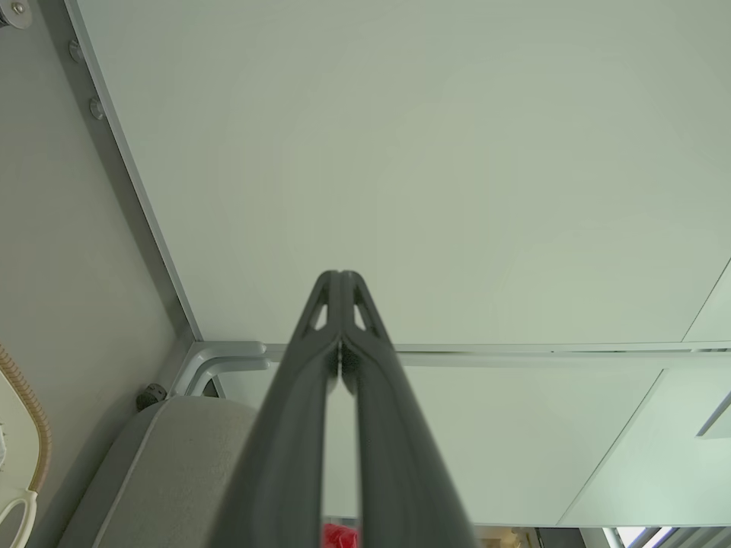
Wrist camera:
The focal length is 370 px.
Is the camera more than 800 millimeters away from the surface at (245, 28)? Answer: no
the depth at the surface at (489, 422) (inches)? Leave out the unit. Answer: 42.6
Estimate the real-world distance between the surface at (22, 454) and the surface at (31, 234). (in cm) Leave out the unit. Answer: 31.8
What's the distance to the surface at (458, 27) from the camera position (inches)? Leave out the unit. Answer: 20.0
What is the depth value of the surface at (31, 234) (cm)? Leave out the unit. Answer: 50.2
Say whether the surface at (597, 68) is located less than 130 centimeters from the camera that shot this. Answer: yes
